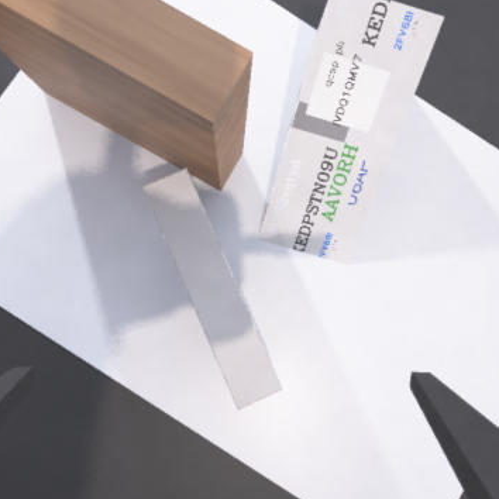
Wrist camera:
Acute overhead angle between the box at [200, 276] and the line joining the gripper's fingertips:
66°
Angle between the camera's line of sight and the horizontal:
86°
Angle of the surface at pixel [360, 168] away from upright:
65°
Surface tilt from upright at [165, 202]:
90°
